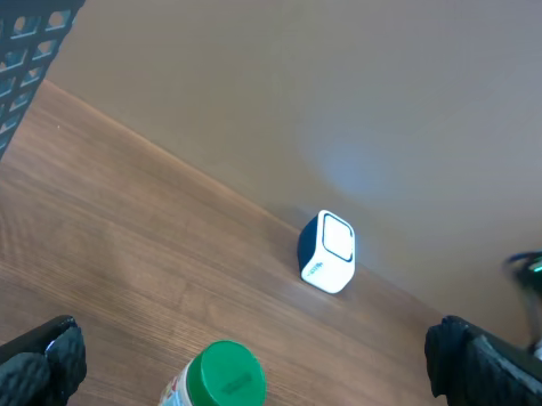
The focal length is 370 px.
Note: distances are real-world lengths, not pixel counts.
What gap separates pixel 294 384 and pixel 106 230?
30.2cm

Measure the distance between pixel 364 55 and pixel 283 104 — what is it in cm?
15.0

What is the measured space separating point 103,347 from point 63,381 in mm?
299

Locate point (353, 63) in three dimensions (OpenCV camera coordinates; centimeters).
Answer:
(13.1, -22.4, 59.6)

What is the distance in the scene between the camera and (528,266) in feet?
1.21

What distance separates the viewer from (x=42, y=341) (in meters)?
0.08

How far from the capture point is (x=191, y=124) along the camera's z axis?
2.148ft

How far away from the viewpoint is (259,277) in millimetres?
574

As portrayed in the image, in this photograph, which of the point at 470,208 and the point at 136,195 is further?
the point at 470,208

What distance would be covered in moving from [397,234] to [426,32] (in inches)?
15.35

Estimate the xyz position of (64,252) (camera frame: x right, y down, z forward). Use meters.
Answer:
(-0.224, 0.054, 0.394)

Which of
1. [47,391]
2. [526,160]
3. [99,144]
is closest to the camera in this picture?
[47,391]

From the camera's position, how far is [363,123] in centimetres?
65.1

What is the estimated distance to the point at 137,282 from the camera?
42.6cm

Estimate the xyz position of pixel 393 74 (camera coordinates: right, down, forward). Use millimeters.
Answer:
(198, -208, 605)

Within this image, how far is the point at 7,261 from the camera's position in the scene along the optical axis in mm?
348

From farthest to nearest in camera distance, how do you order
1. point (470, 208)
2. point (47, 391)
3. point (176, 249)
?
1. point (470, 208)
2. point (176, 249)
3. point (47, 391)

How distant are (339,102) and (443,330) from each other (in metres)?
0.58

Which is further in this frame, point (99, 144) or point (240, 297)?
point (99, 144)

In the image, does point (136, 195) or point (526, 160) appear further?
point (526, 160)

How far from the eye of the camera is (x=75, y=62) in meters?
0.60

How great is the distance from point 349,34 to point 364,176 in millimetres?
255

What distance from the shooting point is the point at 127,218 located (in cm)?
49.0
